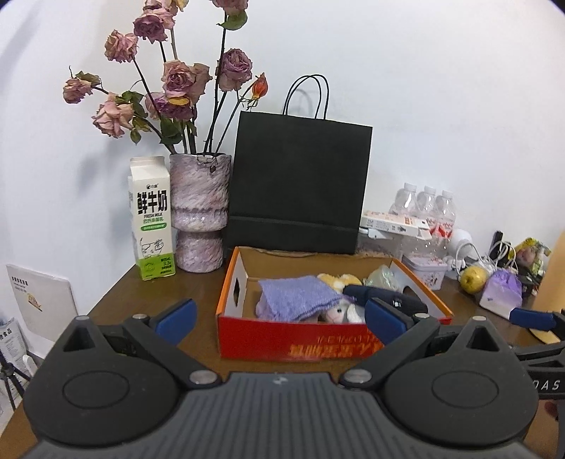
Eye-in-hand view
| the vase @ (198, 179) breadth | 11 cm |
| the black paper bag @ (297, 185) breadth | 25 cm |
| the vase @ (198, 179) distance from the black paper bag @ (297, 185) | 18 cm |
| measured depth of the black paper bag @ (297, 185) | 48 cm |
